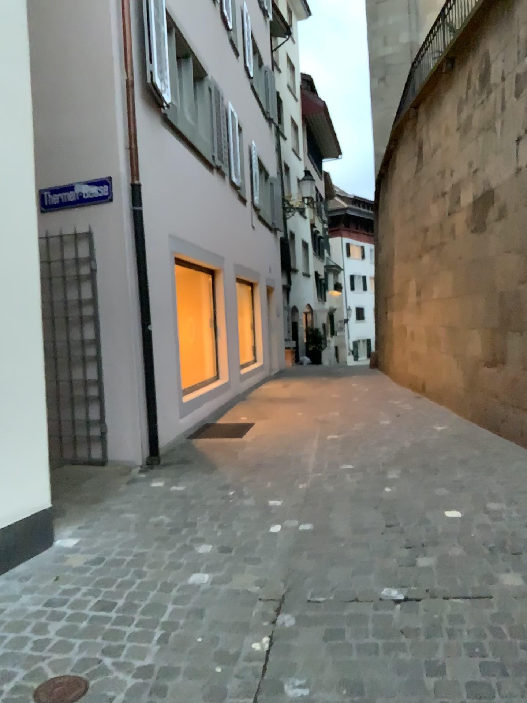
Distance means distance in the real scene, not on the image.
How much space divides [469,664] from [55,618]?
1.71 meters

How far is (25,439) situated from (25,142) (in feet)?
5.32

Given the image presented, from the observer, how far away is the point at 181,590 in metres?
2.82

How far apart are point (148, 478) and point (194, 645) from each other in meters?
2.49

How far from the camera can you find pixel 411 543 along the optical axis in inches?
126

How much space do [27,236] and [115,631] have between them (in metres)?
2.04

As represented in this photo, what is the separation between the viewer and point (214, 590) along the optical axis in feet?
9.25

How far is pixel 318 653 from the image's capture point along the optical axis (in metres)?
2.27

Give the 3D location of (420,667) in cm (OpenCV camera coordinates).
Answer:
(57, 118, 214)

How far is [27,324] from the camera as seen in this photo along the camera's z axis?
3.20 meters

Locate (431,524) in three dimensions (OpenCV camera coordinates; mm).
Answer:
(989, 1059, 3451)

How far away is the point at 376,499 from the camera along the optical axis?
13.0 ft

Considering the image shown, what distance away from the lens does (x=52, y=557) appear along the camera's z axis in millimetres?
3158

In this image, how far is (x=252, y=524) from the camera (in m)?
3.66

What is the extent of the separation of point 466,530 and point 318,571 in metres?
0.94

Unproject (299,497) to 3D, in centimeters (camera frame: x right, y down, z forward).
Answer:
(26, 108, 416)

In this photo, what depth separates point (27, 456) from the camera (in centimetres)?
320
